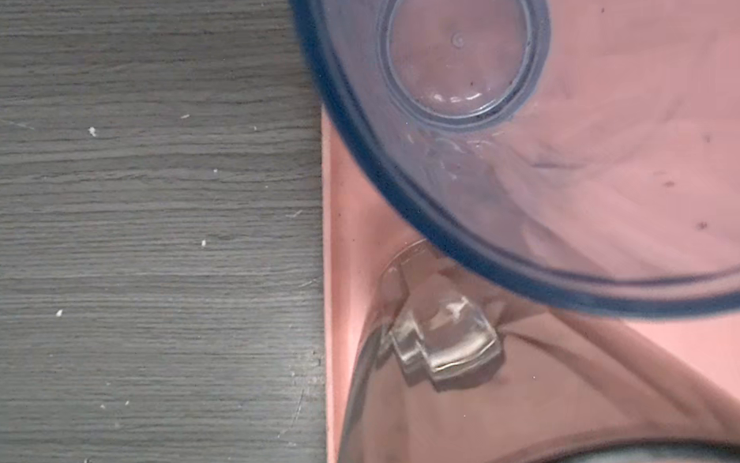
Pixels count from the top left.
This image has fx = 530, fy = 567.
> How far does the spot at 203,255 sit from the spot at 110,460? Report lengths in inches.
approx 3.9 in
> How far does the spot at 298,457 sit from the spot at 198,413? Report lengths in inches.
approx 1.8 in
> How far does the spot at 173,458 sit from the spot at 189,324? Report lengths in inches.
approx 2.4 in
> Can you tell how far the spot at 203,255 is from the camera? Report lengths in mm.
Roughly 209 mm.
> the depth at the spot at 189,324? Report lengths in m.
0.215 m.
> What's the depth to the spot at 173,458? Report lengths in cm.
Around 22.9 cm.
